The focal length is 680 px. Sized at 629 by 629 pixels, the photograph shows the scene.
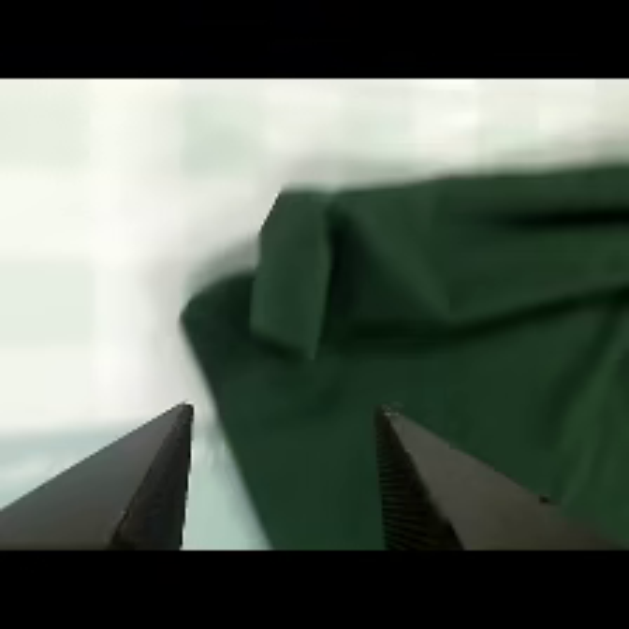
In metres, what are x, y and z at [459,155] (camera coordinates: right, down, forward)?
(0.085, -0.087, 0.346)

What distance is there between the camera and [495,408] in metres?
0.37

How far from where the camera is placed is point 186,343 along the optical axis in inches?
11.98

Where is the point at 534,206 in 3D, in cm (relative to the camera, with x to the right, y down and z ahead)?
(13.2, -6.5, 36.7)

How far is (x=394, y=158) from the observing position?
333 mm

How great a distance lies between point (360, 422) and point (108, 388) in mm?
124

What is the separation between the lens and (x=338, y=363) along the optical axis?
1.102ft

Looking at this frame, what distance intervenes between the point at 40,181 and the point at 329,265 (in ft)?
0.43

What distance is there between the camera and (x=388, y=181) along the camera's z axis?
33.3cm

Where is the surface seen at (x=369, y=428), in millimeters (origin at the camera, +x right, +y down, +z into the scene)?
(38, 52, 338)

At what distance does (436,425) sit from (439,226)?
105 mm

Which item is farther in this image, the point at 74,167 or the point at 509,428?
the point at 509,428

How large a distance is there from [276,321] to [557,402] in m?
0.18

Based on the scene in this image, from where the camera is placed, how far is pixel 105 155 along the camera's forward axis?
282mm

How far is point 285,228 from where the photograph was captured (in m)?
0.31

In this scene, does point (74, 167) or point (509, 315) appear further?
point (509, 315)

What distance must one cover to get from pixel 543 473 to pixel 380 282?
15.5 cm

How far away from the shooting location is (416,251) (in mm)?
340

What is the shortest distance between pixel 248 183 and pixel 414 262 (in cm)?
9.3

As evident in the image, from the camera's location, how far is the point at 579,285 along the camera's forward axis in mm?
380
